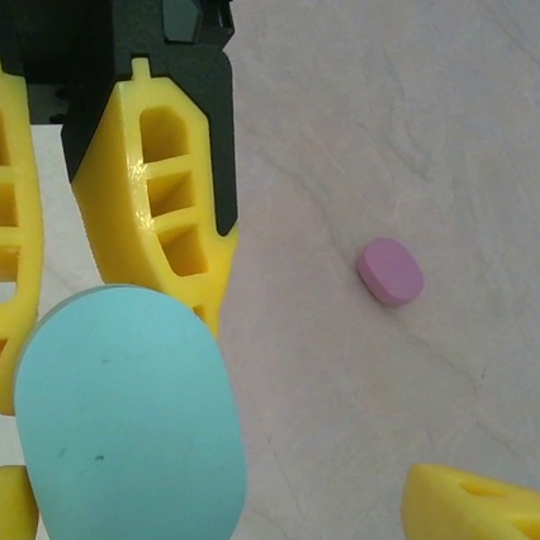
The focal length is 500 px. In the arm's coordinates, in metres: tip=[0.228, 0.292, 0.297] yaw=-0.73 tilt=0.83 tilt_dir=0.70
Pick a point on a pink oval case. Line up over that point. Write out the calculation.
Pink oval case: pixel (391, 271)
Where the gripper would land: (221, 493)
Gap right in the image ≈ 0.186 m
Gap up in the image ≈ 0.173 m
Image right, in the arm's axes = (cos(yaw), sin(yaw)) = (cos(-0.73), sin(-0.73)) = (0.745, -0.667)
Image up, in the arm's axes = (-sin(yaw), cos(yaw)) = (0.667, 0.745)
Move = gap right × image right + gap up × image up = 0.186 × (0.745, -0.667) + 0.173 × (0.667, 0.745) = (0.254, 0.005) m
Goal = tip + move = (0.228, 0.292) + (0.254, 0.005) = (0.482, 0.297) m
Length of the move = √(0.254² + 0.005²) = 0.254 m
Lined up before the move (within 0.02 m)? 0.254 ≥ 0.02, so no
